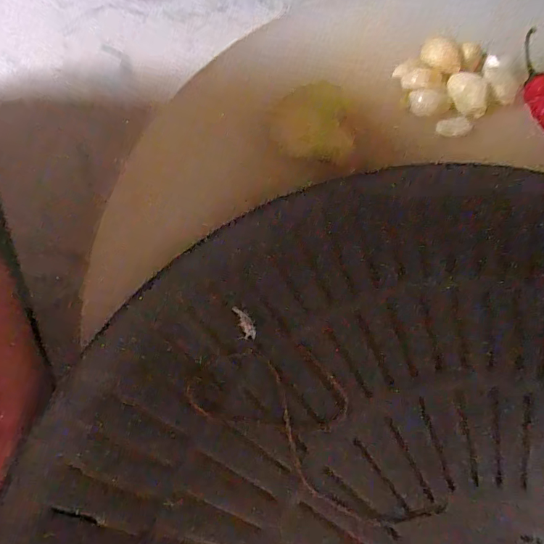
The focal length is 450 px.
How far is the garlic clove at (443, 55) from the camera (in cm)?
27.2
